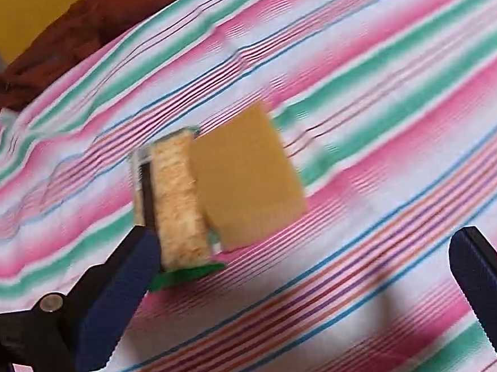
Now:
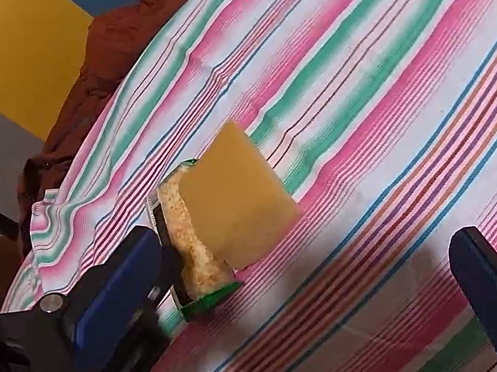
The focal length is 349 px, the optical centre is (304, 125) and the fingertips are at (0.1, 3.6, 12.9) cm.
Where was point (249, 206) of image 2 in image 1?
[263, 189]
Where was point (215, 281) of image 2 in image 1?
[200, 256]
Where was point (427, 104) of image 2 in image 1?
[445, 144]
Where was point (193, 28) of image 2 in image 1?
[227, 4]
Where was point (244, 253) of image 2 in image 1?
[241, 234]
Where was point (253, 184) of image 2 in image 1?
[273, 169]
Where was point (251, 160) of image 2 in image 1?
[274, 145]
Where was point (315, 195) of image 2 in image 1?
[326, 195]
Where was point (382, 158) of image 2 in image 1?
[397, 180]
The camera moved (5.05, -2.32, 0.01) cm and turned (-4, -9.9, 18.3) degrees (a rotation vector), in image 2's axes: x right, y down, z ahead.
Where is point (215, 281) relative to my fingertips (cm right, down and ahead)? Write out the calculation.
In image 1: (200, 256)
Lens distortion: large, but it has little effect on this depth
Without the rotation = (200, 256) rotated by (4, 9.9, -18.3) degrees = (304, 242)
Shift in x = 304 - 215 = 89 px
Pixels from centre = 304 - 304 = 0 px
Depth = (focal length × move right - pixels from centre × move ahead) / shift = (349 × 5.05 - 0 × 0.01) / 89 = (1762.45 - 0) / 89 = 1762.45 / 89 = 19.8 cm
Right of the camera ≈ -5.5 cm
Down from the camera ≈ 9.7 cm
Offset = (right, down, depth) - fingertips = (-5.5, 9.7, 19.8) - (0.1, 3.6, 12.9) = (-5.6, 6.1, 6.9) cm
Would the fingertips close on that exact spot? no
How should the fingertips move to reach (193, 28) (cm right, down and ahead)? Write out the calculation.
In image 1: (227, 4)
Lens distortion: small
Without the rotation = (227, 4) rotated by (4, 9.9, -18.3) degrees = (249, 2)
Shift in x = 249 - 193 = 56 px
Pixels from centre = 249 - 304 = -55 px
Depth = (focal length × move right - pixels from centre × move ahead) / shift = (349 × 5.05 - (-55) × 0.01) / 56 = (1762.45 - (-0.55)) / 56 = 1763 / 56 = 31.5 cm
Right of the camera ≈ -10.6 cm
Down from the camera ≈ -9.4 cm
Offset = (right, down, depth) - fingertips = (-10.6, -9.4, 31.5) - (0.1, 3.6, 12.9) = (-10.7, -13.0, 18.6) cm
Would the fingertips close on that exact spot? no
